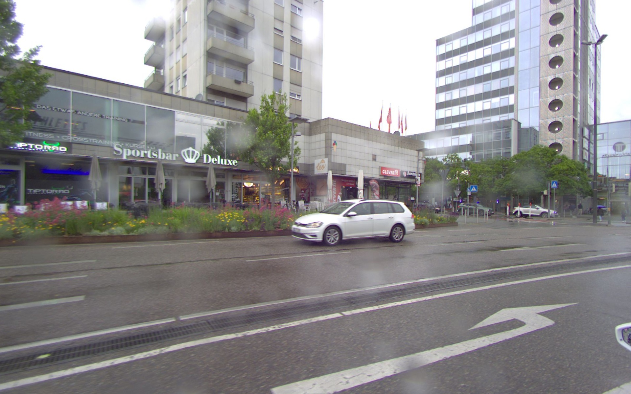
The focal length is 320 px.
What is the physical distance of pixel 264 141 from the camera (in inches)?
860

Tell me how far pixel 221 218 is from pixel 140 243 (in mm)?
3091

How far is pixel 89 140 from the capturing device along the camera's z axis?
1893 cm

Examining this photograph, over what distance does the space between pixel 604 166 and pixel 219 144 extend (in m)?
68.0

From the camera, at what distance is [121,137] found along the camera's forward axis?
20000 millimetres

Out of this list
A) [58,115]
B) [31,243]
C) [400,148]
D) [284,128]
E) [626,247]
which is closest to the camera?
[31,243]

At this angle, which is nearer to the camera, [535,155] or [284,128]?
[284,128]

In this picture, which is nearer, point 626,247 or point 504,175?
point 626,247

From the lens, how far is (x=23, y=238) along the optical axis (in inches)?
349

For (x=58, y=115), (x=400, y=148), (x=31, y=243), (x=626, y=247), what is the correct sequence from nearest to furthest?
1. (x=31, y=243)
2. (x=626, y=247)
3. (x=58, y=115)
4. (x=400, y=148)

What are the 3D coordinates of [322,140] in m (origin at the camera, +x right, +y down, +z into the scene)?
(0.42, -4.86, 27.51)

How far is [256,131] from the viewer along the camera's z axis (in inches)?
845

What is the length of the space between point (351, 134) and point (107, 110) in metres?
18.4

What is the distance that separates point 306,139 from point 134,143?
13629 mm

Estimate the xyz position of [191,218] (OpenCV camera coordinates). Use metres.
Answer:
(-4.51, 0.67, 11.53)

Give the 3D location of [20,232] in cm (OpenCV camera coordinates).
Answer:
(-812, 88, 883)

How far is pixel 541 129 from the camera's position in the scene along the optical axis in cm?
5579

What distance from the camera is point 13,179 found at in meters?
16.9

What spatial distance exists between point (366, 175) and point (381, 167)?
200 centimetres

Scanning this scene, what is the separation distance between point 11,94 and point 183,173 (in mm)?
10365

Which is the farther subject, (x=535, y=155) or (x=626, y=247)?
(x=535, y=155)

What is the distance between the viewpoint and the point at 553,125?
185 ft

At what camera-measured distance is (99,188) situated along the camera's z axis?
19.5m
